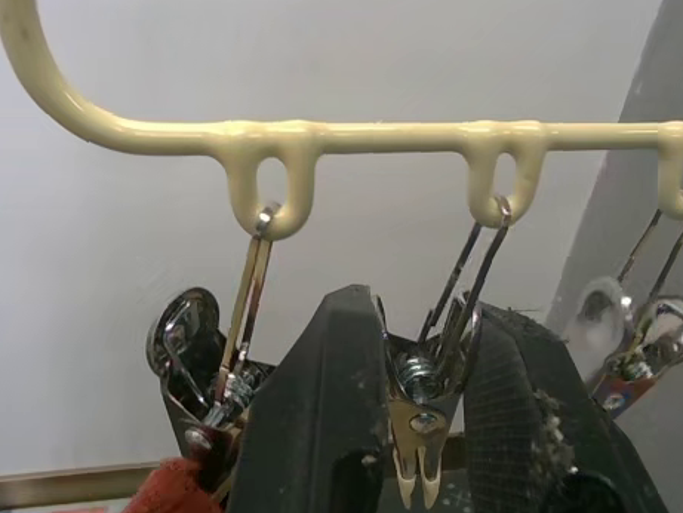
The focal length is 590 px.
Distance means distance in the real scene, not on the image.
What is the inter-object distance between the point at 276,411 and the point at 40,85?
0.065 m

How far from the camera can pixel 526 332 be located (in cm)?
8.2

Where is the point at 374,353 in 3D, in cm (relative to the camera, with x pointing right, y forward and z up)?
(0.4, 7.5, -1.3)

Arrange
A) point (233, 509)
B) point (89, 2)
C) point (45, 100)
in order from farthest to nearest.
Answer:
1. point (89, 2)
2. point (45, 100)
3. point (233, 509)

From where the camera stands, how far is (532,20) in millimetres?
622

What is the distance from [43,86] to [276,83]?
20.31 inches

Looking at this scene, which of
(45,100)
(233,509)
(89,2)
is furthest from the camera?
(89,2)

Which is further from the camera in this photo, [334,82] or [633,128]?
[334,82]

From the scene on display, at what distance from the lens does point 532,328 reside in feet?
0.275

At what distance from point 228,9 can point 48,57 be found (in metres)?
0.497

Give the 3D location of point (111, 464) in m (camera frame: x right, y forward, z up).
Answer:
(-0.309, 0.788, -0.281)

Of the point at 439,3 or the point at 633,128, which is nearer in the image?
the point at 633,128

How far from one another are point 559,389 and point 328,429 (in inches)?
1.17

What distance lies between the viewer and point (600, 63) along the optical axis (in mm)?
667

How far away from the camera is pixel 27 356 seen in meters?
0.687

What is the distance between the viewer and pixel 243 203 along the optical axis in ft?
0.352

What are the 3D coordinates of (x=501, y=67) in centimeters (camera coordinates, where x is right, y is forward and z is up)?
(17.6, 63.9, 20.7)

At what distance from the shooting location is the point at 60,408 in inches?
28.81

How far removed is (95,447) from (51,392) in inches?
4.19

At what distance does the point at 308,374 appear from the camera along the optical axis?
0.073m

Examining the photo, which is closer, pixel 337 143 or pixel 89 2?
pixel 337 143

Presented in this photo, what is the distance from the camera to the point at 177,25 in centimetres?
54.6

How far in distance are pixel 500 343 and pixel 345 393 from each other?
0.094ft
